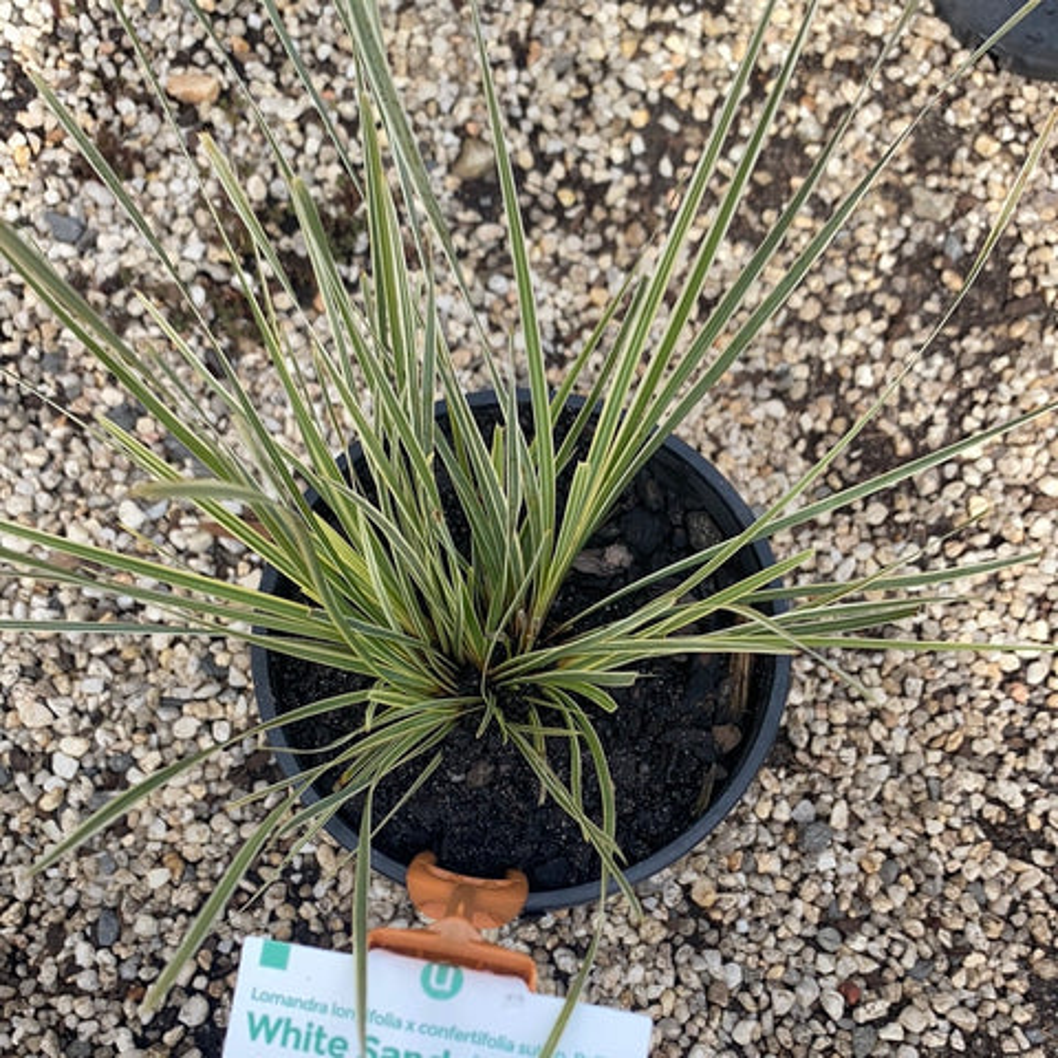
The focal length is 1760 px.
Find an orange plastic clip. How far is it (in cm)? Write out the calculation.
Location: (459, 920)
Endpoints: (371, 931), (532, 959)
Apparent span = sqrt((532 - 371)^2 + (959 - 931)^2) = 163 px
True span ≈ 4.4 cm
Distance from the camera = focal length * true span / apparent span = 1760 * 4.4 / 163 = 47.5 cm
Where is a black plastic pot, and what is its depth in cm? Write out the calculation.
Location: (754, 706)
Endpoints: (309, 799), (776, 609)
Apparent span = sqrt((776 - 309)^2 + (799 - 609)^2) = 504 px
True span ≈ 14.7 cm
Distance from the camera = focal length * true span / apparent span = 1760 * 14.7 / 504 = 51.3 cm
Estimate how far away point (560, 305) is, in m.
0.638
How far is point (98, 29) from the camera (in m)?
0.635
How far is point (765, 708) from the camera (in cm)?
51.1
